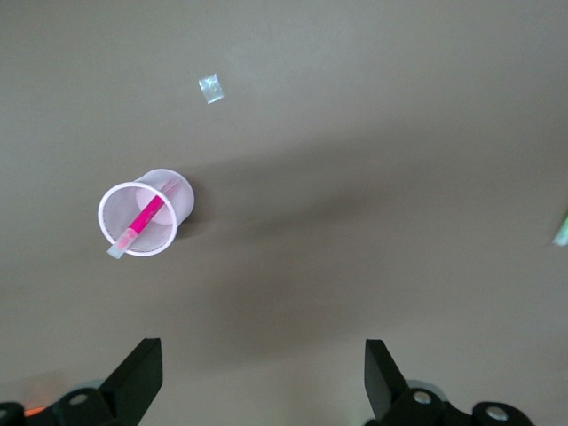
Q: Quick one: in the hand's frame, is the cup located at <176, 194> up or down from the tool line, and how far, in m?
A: 0.066 m up.
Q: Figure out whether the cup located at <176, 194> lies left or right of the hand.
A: Left.
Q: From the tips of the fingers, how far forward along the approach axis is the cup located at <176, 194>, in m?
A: Roughly 0.263 m.
